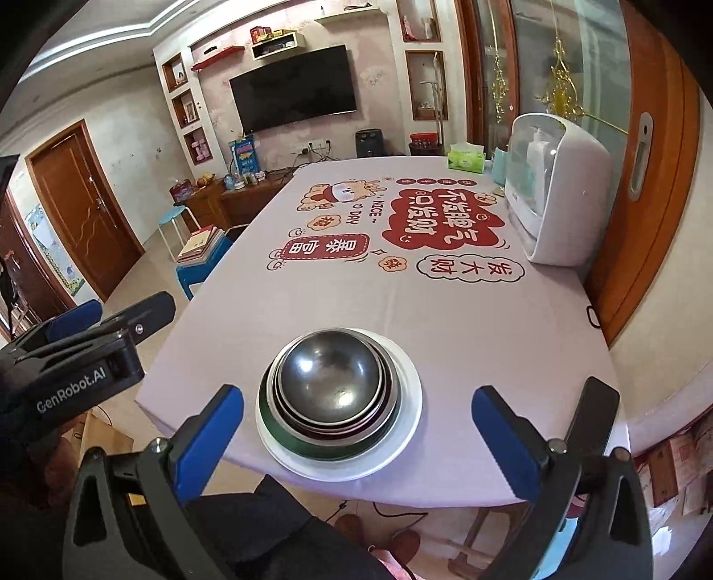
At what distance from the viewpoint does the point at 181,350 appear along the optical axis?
0.468m

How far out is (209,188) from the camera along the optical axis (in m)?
2.142

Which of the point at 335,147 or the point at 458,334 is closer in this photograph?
the point at 458,334

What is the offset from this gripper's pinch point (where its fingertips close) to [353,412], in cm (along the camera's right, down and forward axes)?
(-0.6, 7.0, 13.6)

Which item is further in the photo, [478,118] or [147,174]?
[147,174]

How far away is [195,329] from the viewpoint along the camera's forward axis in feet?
1.647

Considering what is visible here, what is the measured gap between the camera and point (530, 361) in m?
0.347

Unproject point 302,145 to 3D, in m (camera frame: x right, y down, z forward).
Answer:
(-0.508, -1.493, 2.161)

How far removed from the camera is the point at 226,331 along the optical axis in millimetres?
484

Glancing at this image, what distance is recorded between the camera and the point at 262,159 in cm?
230.6

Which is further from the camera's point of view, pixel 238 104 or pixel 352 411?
pixel 238 104

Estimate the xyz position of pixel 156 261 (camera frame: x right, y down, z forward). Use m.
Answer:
(-2.296, -0.521, 2.455)

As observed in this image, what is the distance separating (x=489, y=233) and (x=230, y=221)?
255.0 cm

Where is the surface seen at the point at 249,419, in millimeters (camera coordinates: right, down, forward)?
(-158, 163, 354)

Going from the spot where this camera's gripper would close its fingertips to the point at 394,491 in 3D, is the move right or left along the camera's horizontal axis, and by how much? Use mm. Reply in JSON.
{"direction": "right", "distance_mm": 41}

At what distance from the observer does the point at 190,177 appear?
2.823 metres

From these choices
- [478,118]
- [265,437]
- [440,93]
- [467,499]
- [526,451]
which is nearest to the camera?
[526,451]

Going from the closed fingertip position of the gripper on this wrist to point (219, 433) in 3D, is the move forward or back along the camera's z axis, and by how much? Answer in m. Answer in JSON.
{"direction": "back", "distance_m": 0.036}

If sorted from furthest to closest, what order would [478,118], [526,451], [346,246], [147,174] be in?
[147,174], [478,118], [346,246], [526,451]

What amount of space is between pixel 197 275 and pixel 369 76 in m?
1.966

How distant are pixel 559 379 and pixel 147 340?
2.342 m

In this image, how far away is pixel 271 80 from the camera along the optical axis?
1.642 meters

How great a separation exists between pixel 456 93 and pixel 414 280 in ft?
6.472

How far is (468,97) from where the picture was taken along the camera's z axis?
120.4cm

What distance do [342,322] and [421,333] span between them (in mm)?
132

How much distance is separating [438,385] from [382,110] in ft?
7.450

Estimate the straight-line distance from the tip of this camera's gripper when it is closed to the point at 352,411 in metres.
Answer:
0.154
